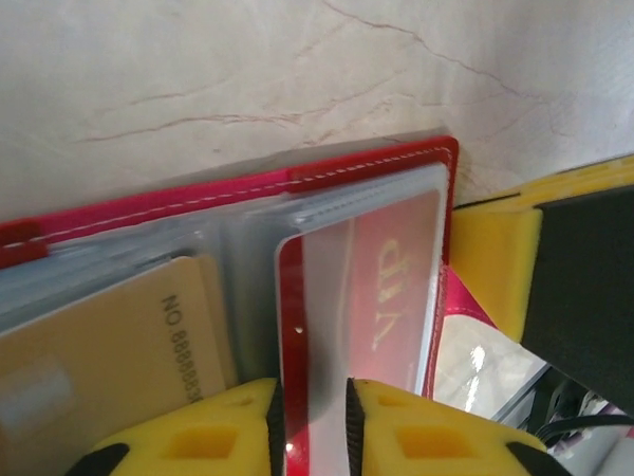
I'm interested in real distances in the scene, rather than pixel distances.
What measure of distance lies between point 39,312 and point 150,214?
2.2 centimetres

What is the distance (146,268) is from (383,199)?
0.179 ft

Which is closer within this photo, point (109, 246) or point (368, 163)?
point (109, 246)

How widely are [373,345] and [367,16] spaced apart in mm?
80

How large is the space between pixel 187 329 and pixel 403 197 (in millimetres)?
59

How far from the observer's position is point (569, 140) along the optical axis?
170mm

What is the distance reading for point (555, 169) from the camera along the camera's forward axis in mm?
171

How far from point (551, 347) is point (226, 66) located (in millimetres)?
96

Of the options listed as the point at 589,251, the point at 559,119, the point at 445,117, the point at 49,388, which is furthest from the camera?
the point at 559,119

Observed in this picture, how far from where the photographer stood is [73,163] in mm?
61

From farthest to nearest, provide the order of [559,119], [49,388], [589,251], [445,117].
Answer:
1. [559,119]
2. [445,117]
3. [589,251]
4. [49,388]

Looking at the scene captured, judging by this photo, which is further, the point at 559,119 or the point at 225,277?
the point at 559,119

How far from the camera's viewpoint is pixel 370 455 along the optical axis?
6.0cm

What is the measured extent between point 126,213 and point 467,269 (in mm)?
93

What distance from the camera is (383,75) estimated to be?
0.095m

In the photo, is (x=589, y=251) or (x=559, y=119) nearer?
(x=589, y=251)

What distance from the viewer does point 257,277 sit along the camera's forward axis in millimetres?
84

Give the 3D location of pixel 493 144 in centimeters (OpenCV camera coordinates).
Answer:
(5.7, -3.0, 13.4)

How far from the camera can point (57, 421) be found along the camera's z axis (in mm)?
61

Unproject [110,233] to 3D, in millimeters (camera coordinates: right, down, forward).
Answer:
(-33, -1, 65)

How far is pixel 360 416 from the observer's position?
2.82 inches

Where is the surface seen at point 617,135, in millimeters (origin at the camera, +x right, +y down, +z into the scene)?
(149, -50, 205)

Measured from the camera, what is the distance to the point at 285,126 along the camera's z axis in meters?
0.083
